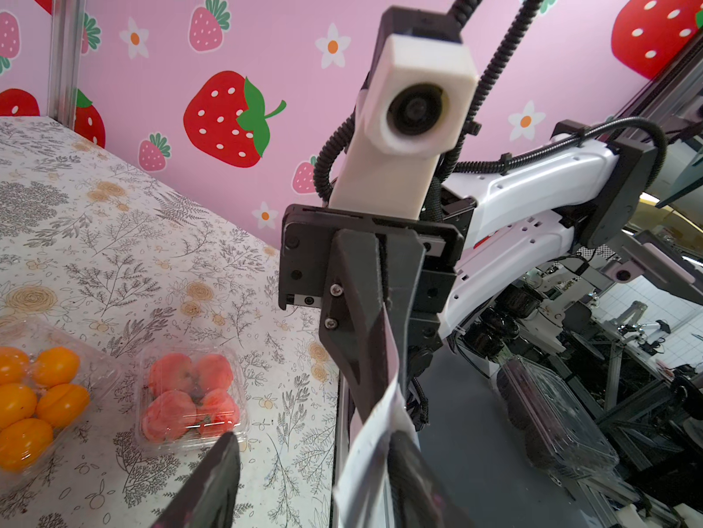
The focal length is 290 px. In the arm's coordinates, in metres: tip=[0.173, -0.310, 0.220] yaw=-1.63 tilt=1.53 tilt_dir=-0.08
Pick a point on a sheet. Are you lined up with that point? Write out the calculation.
Sheet: at (373, 452)
Going straight down, the gripper lands: below the picture
Offset right in the picture ≈ 0.009 m
Offset up in the picture ≈ -0.011 m, after correcting for the viewing angle (in raw pixels, the point is above the landing spot)
Picture right, in the arm's axes = (cos(yaw), sin(yaw)) = (cos(-1.63), sin(-1.63)) = (-0.059, -0.998)
Picture up, in the arm's axes = (-sin(yaw), cos(yaw)) = (0.998, -0.059)
Move = offset right × picture right + offset up × picture up = 0.009 × (-0.059, -0.998) + (-0.011) × (0.998, -0.059) = (-0.012, -0.008) m
New position = tip + move = (0.173, -0.310) + (-0.012, -0.008) = (0.161, -0.318) m
Length of the move = √((-0.012)² + (-0.008)²) = 0.014 m
Lined up (within 0.02 m)? 0.014 < 0.02, so yes
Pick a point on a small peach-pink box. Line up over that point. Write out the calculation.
Small peach-pink box: at (190, 397)
Going straight down, the gripper lands: below the picture
Offset right in the picture ≈ -0.049 m
Offset up in the picture ≈ 0.125 m
Picture right, in the arm's axes = (cos(yaw), sin(yaw)) = (cos(-1.63), sin(-1.63)) = (-0.059, -0.998)
Picture up, in the arm's axes = (-sin(yaw), cos(yaw)) = (0.998, -0.059)
Move = offset right × picture right + offset up × picture up = -0.049 × (-0.059, -0.998) + 0.125 × (0.998, -0.059) = (0.128, 0.042) m
New position = tip + move = (0.173, -0.310) + (0.128, 0.042) = (0.301, -0.268) m
Length of the move = √(0.128² + 0.042²) = 0.135 m
Lined up before moving (within 0.02 m)? 0.135 ≥ 0.02, so no
